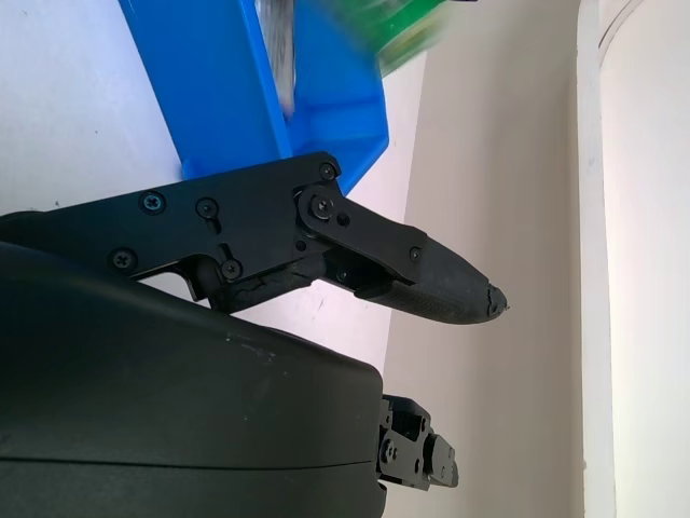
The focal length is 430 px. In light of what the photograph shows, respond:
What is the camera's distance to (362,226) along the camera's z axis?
9.1cm

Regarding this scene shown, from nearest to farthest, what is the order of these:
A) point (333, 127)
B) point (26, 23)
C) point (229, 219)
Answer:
point (229, 219) < point (26, 23) < point (333, 127)

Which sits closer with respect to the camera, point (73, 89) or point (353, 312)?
point (73, 89)

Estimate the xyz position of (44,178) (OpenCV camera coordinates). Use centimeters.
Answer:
(-12.3, -3.2, 16.7)

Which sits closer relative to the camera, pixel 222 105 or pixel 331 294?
pixel 222 105

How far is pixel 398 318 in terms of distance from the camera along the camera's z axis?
1.738ft

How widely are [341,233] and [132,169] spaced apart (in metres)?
0.16

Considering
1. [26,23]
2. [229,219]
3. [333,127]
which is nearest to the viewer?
[229,219]

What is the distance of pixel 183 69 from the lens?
0.19 metres

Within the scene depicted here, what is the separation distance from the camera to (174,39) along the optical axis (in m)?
0.19

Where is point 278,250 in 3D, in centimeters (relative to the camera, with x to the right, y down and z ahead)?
(-1.4, -0.2, 8.1)

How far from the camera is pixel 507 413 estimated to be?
46.7 cm

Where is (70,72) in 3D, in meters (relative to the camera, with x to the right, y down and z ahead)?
(-0.118, -0.078, 0.174)

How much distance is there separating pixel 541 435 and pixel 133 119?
0.47 meters

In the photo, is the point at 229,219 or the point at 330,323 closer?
the point at 229,219

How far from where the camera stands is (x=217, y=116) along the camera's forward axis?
0.20 meters

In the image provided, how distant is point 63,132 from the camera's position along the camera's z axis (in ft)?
0.57

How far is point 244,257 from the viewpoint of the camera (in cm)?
7.6

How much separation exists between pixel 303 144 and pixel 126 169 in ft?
0.47

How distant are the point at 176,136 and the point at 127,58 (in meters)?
0.04

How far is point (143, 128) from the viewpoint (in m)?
0.21

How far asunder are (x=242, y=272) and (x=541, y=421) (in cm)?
47.1

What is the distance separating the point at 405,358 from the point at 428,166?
0.862 feet
